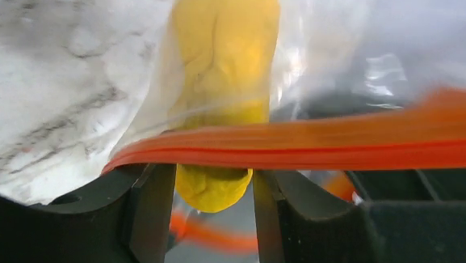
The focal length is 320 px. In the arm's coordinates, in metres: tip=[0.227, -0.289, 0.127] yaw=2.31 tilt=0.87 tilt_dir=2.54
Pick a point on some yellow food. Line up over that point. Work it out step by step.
Yellow food: at (224, 22)
Spot straight below the gripper: (85, 59)
Offset right in the picture ≈ 0.007 m
Offset up in the picture ≈ 0.060 m
Picture right, in the arm's axes = (cos(yaw), sin(yaw)) = (cos(2.31), sin(2.31)) = (-0.674, 0.739)
Picture up, in the arm's axes = (-sin(yaw), cos(yaw)) = (-0.739, -0.674)
Move = offset right · picture right + offset up · picture up = 0.007 · (-0.674, 0.739) + 0.060 · (-0.739, -0.674) = (-0.049, -0.035) m
Goal = tip + move = (0.227, -0.289) + (-0.049, -0.035) = (0.178, -0.324) m
Length of the move = √((-0.049)² + (-0.035)²) = 0.060 m
Lined up before the move (within 0.02 m)? 0.060 ≥ 0.02, so no
